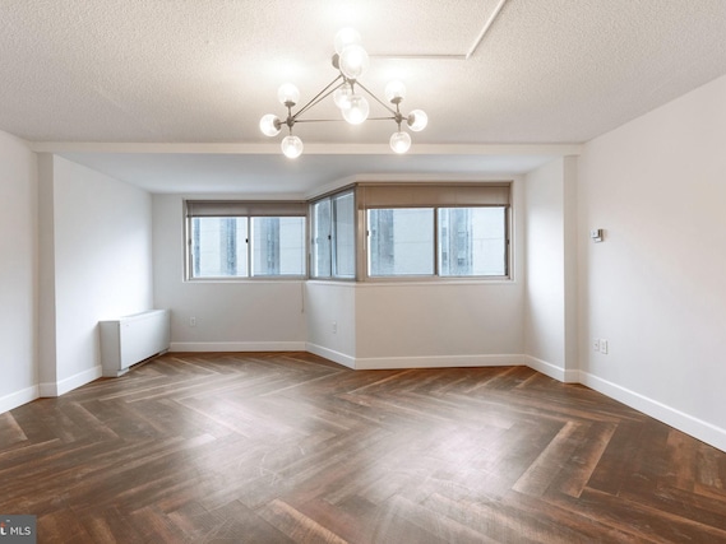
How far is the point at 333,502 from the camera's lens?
6.43 feet

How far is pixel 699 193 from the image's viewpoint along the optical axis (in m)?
2.69

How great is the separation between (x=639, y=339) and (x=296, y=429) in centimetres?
277

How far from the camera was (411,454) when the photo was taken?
2.47m

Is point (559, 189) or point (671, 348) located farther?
point (559, 189)

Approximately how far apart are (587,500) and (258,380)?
304 centimetres

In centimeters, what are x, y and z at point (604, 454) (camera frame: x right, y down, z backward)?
(148, 112, -249)

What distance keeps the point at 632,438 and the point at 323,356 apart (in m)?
3.35

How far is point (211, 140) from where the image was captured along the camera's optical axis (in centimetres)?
358

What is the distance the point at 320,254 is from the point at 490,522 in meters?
4.01

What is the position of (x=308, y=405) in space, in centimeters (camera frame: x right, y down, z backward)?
(-46, 112, -334)

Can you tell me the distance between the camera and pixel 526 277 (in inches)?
184

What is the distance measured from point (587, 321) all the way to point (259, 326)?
3.98 m

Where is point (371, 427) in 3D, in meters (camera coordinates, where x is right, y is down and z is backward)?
(0.06, 1.12, -2.88)

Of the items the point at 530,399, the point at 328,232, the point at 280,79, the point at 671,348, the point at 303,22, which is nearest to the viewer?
the point at 303,22

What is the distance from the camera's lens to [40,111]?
112 inches

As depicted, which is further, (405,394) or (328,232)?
(328,232)

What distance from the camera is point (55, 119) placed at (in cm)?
300

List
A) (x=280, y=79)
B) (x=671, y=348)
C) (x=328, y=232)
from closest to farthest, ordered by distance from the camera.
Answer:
(x=280, y=79) < (x=671, y=348) < (x=328, y=232)

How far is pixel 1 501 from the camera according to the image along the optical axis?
1963 mm

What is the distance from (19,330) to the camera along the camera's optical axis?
3390 mm

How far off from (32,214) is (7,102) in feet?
3.93

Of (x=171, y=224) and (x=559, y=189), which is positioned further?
(x=171, y=224)
